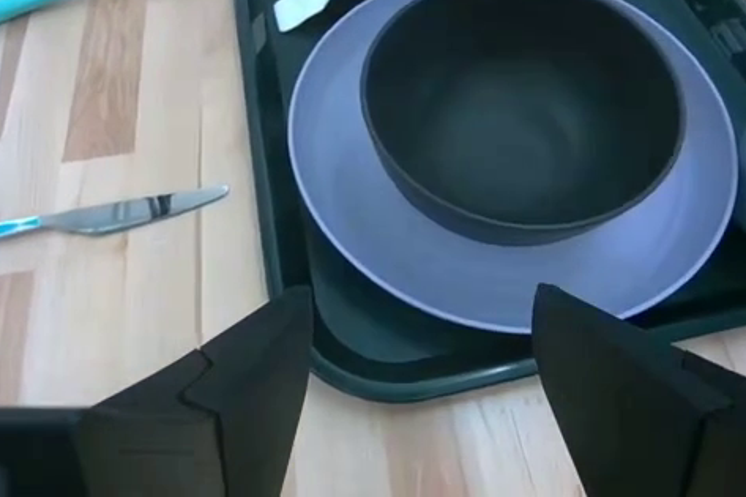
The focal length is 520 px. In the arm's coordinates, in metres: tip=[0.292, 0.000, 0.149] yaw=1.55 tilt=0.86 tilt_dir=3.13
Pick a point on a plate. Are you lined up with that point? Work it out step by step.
Plate: at (620, 265)
Going straight down, the gripper lands at: (395, 417)
Offset right in the image: about 0.120 m
Offset up in the image: about 0.074 m
Image right, in the arm's axes = (cos(yaw), sin(yaw)) = (cos(1.55), sin(1.55)) = (0.021, 1.000)
Image up, in the arm's axes = (-sin(yaw), cos(yaw)) = (-1.000, 0.021)
Move = offset right * image right + offset up * image up = 0.120 * (0.021, 1.000) + 0.074 * (-1.000, 0.021) = (-0.071, 0.122) m
Target = tip + move = (0.292, 0.000) + (-0.071, 0.122) = (0.221, 0.122) m
Length of the move = sqrt((-0.071)^2 + 0.122^2) = 0.141 m
Lined up (within 0.02 m)? 0.141 >= 0.02, so no
